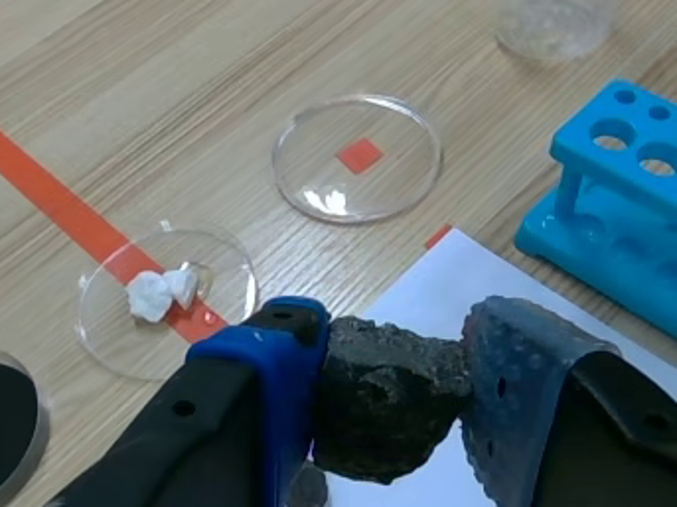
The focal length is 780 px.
open gripper how much for the dark stone at (x=391, y=391), in centimeters? Just the number. 2.5
